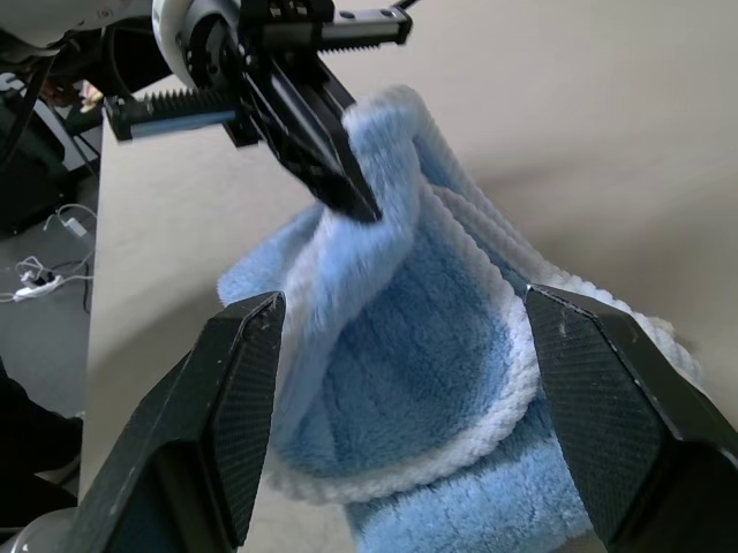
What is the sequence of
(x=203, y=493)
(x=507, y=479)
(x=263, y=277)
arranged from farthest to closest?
(x=263, y=277), (x=507, y=479), (x=203, y=493)

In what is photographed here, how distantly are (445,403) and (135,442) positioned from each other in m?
0.088

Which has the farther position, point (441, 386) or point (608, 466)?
point (441, 386)

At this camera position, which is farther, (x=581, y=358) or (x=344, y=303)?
(x=344, y=303)

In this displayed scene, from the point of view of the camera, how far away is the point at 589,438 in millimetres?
76

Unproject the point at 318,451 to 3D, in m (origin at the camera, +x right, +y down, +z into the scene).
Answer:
(-0.013, 0.051, 0.131)

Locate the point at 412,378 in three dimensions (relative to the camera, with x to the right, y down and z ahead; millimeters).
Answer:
(15, 31, 137)

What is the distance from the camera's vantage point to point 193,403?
0.063 metres

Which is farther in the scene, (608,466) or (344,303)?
(344,303)

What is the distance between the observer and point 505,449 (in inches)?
4.68

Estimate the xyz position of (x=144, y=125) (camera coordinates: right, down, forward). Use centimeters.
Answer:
(-7.5, -5.1, 15.3)

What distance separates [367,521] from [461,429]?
0.122 ft

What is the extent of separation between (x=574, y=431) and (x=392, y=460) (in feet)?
0.194

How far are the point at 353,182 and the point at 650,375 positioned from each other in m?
0.083

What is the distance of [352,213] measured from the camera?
12.9 cm

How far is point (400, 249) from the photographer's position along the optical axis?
0.124m

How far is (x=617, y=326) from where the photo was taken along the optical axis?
7.4 centimetres

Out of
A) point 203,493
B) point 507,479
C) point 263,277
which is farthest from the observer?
point 263,277

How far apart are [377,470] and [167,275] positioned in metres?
0.239

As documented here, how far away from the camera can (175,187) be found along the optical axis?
1.290 ft

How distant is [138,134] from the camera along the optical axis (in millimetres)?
154

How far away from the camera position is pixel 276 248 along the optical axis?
17.0cm

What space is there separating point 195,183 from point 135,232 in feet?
0.206
